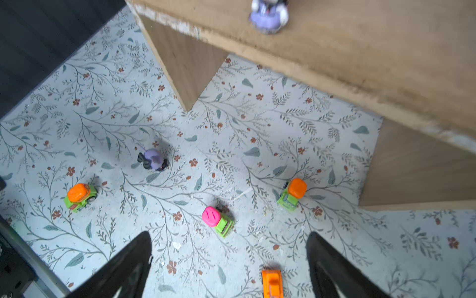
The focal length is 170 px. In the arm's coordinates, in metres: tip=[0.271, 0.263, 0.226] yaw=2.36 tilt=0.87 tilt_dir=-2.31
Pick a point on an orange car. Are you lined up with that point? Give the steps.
Orange car: at (271, 275)
Spot straight below the gripper: (234, 227)
Offset right in the image ≈ 0.054 m
Offset up in the image ≈ -0.062 m
Image right, in the arm's axes = (cos(yaw), sin(yaw)) = (cos(2.36), sin(2.36)) = (-0.710, 0.704)
Image up, in the arm's axes = (-sin(yaw), cos(yaw)) = (-0.704, -0.710)
Move = offset right · image right + offset up · image up = 0.054 · (-0.710, 0.704) + (-0.062) · (-0.704, -0.710) = (0.005, 0.082) m
Goal = tip + move = (0.271, 0.263) + (0.005, 0.082) = (0.276, 0.345) m
Distance to move = √(0.005² + 0.082²) = 0.082 m
Lined up (within 0.02 m)? 0.082 ≥ 0.02, so no
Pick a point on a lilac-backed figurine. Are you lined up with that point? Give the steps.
Lilac-backed figurine: at (268, 16)
Spot straight below the gripper: (234, 227)
Offset right in the image ≈ 0.035 m
Offset up in the image ≈ 0.150 m
Image right, in the arm's axes = (cos(yaw), sin(yaw)) = (cos(2.36), sin(2.36)) = (-0.710, 0.704)
Image up, in the arm's axes = (-sin(yaw), cos(yaw)) = (-0.704, -0.710)
Move = offset right · image right + offset up · image up = 0.035 · (-0.710, 0.704) + 0.150 · (-0.704, -0.710) = (-0.130, -0.082) m
Goal = tip + move = (0.271, 0.263) + (-0.130, -0.082) = (0.141, 0.181) m
Distance to move = √((-0.130)² + (-0.082)²) = 0.154 m
Lined up (within 0.02 m)? 0.154 ≥ 0.02, so no
